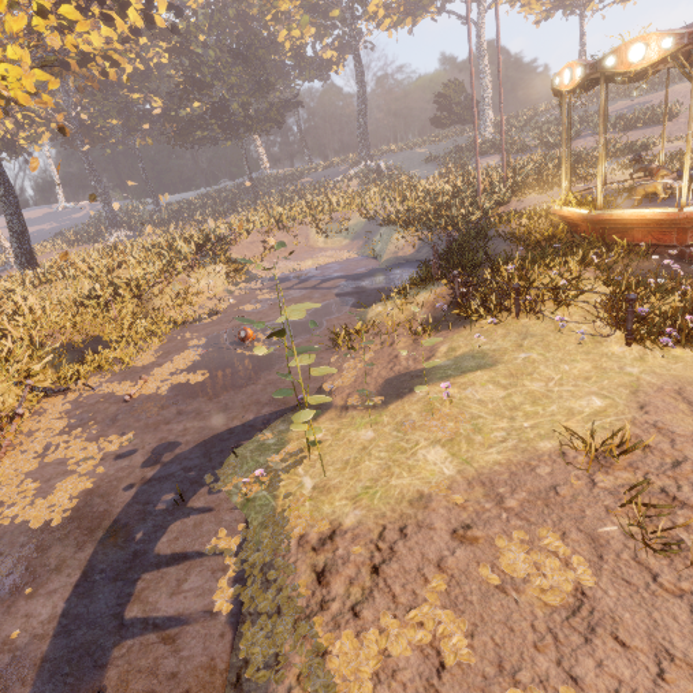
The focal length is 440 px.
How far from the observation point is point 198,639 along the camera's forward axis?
449 centimetres

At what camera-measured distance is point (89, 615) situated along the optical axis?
4910 millimetres

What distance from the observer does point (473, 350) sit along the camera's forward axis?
28.5 ft

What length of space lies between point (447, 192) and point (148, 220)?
42.0 m

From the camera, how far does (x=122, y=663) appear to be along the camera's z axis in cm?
434

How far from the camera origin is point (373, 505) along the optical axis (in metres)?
5.35

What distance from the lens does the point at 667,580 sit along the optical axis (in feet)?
13.0

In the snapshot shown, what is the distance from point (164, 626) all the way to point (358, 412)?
14.3 ft

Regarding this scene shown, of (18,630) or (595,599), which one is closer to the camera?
(595,599)

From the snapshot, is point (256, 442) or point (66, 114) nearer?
point (256, 442)

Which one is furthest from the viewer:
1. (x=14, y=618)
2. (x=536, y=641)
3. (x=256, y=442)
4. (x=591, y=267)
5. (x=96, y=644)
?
(x=591, y=267)

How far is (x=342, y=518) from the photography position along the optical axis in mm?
5275

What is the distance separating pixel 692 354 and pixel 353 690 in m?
7.05

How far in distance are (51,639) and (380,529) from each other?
389cm

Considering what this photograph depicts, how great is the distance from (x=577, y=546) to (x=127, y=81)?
1604 cm

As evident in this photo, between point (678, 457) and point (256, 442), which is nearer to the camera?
point (678, 457)

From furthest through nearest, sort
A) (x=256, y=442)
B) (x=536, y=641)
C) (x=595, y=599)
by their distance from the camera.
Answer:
(x=256, y=442), (x=595, y=599), (x=536, y=641)

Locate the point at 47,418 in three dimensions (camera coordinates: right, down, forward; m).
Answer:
(-7.34, 1.76, 10.13)

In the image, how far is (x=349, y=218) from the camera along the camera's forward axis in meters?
25.6

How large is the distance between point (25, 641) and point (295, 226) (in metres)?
24.3

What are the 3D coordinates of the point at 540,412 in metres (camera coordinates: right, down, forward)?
(2.70, 0.92, 6.44)

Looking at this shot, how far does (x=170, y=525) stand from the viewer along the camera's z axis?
20.1ft

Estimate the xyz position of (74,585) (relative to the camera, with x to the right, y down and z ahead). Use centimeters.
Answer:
(-347, 304, 534)
